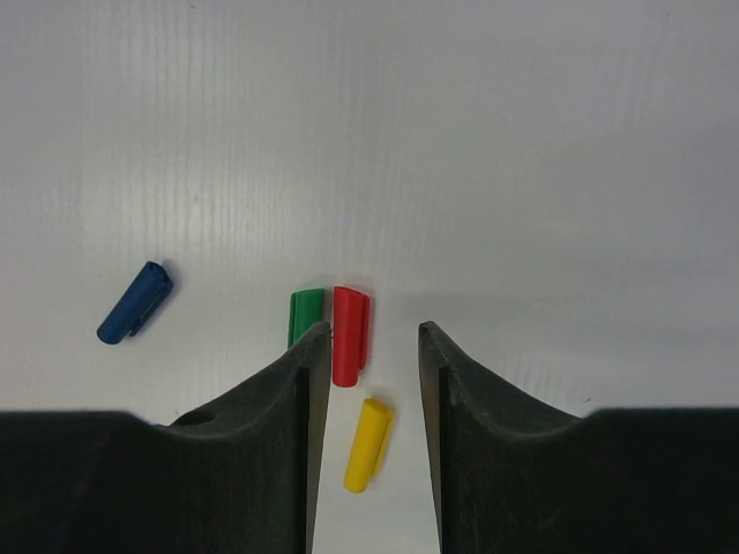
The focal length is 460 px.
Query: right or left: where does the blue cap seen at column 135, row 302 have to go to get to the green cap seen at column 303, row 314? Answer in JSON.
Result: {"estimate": "right"}
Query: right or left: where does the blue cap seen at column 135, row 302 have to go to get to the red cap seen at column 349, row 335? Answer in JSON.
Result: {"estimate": "right"}
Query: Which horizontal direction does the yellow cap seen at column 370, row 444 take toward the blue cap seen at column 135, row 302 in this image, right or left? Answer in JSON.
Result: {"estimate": "left"}
